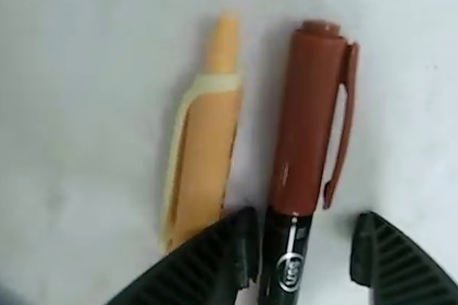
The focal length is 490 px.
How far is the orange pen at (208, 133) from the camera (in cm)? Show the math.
True span: about 1.7 cm
Edges: (174, 128), (235, 138)
Span in pixels = sqrt((235 - 174)^2 + (138 - 128)^2) = 62 px
Distance = focal length * true span / span in pixels = 490 * 1.7 / 62 = 13.4 cm
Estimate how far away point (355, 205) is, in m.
0.145
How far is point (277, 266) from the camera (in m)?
0.141
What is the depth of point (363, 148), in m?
0.138
